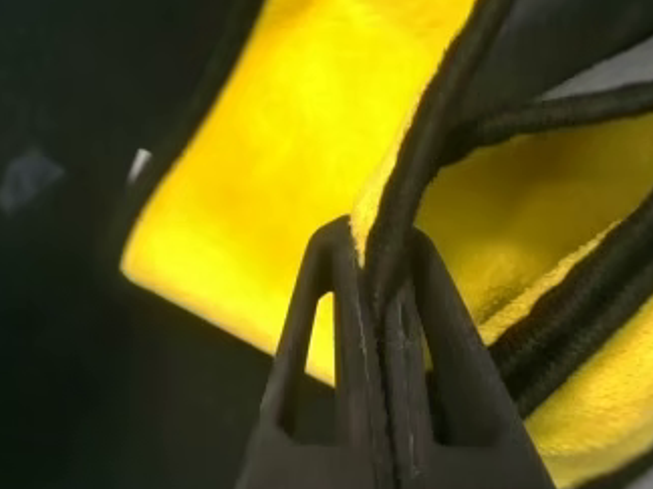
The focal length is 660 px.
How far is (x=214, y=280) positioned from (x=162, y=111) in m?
0.07

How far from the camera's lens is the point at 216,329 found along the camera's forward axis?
228mm

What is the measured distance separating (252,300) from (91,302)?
6.2 centimetres

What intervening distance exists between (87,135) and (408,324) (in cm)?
17.9

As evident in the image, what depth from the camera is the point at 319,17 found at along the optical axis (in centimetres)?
24.4

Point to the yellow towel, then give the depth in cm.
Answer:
(337, 121), 23.5 cm

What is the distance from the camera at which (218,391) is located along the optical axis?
223mm

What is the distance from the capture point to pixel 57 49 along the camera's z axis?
0.837 feet

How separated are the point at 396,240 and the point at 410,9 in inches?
5.69

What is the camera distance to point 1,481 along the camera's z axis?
0.22m

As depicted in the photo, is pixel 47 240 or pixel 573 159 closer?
pixel 573 159

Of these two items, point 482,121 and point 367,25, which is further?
point 367,25

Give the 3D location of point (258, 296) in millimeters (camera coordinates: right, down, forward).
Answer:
(-23, 18, 219)

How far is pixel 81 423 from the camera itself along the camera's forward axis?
0.23 metres

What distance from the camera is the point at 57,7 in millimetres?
259

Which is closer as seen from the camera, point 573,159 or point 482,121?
point 482,121

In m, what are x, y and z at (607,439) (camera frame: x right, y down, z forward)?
(0.070, 0.049, 0.163)

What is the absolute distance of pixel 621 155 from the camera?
0.630 ft
